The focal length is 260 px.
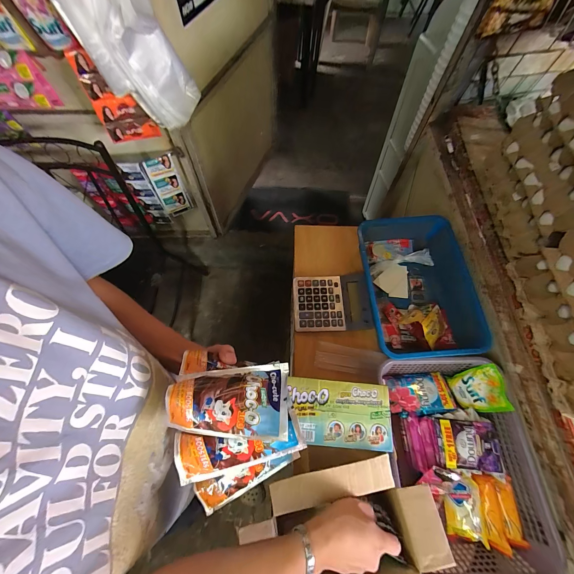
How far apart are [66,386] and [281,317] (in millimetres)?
1247

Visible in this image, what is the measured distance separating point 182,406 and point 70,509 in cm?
10.7

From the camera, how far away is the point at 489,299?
581 millimetres

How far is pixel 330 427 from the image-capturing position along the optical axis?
435 mm

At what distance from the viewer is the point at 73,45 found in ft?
1.935

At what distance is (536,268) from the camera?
0.518 meters

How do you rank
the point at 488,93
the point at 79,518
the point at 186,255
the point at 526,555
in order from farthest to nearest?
1. the point at 186,255
2. the point at 488,93
3. the point at 526,555
4. the point at 79,518

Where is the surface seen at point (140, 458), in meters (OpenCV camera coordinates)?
(-0.176, 0.206, 0.311)

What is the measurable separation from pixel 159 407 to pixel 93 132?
907 mm

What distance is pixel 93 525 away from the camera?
0.232m

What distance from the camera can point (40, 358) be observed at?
7.97 inches

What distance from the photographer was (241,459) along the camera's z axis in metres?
0.271

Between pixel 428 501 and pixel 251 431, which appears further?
pixel 428 501

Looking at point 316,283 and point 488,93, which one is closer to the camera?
point 316,283

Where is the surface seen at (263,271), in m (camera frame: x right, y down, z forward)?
(-0.128, -0.084, 1.416)

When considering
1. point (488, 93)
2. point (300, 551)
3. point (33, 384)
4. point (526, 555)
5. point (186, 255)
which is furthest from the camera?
point (186, 255)

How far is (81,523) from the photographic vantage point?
218 mm

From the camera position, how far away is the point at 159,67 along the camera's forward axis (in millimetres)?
627

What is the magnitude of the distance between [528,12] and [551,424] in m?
0.841

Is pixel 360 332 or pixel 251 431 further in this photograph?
pixel 360 332

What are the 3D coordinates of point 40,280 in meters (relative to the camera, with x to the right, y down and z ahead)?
(-0.211, -0.006, 0.222)

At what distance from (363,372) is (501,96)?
37.07 inches

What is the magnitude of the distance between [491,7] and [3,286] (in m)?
0.970
